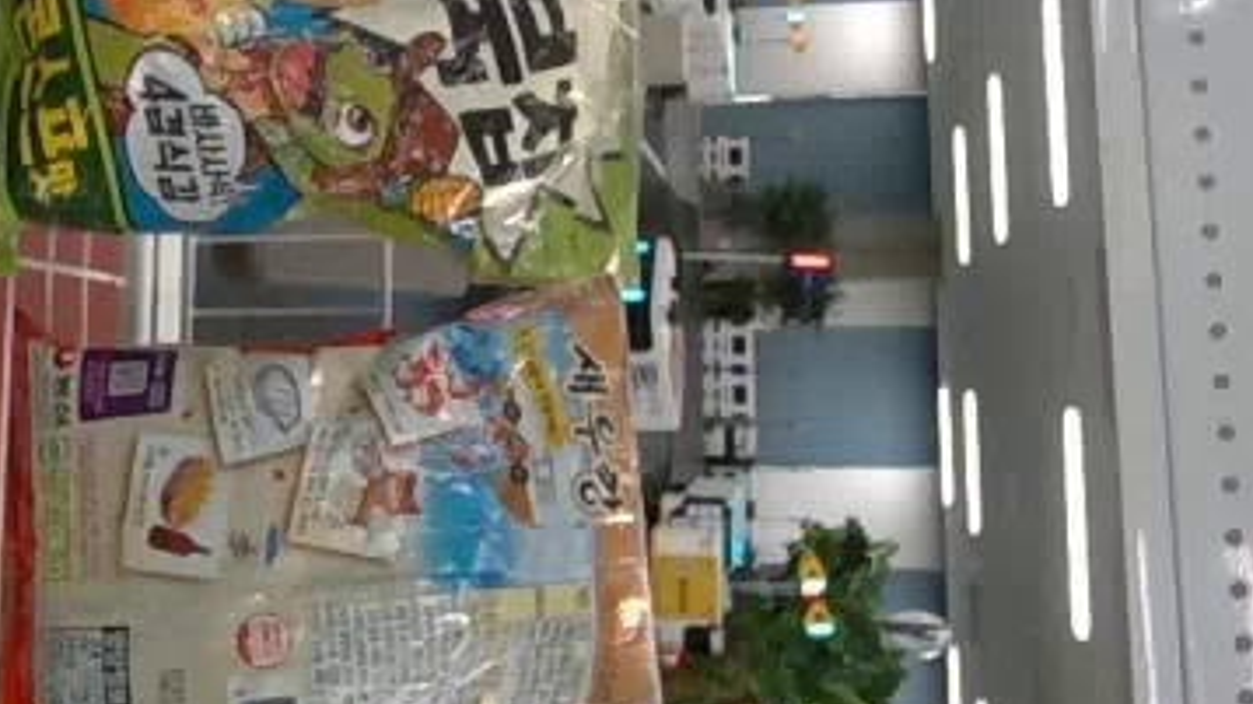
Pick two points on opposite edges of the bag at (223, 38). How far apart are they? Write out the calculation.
Physical size ~ 21.0 cm
Edges: (3, 22), (631, 70)
Size in pixels = sqrt((631 - 3)**2 + (70 - 22)**2) = 630 px
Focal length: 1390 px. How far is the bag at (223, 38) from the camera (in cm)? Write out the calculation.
Depth = focal length * physical size / size in pixels = 1390 * 21.0 / 630 = 46.3 cm
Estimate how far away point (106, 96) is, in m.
0.410
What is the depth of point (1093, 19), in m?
0.452
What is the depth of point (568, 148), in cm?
47.3
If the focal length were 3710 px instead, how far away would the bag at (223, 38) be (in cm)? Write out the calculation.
Depth = focal length * physical size / size in pixels = 3710 * 21.0 / 630 = 123.7 cm
